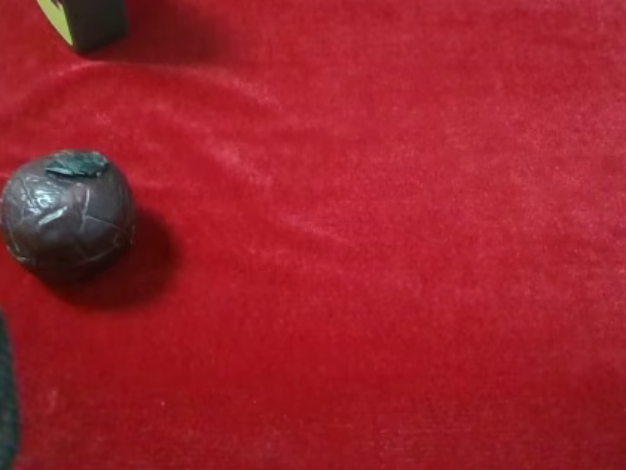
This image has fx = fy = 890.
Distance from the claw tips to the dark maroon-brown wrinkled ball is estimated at 289 mm.
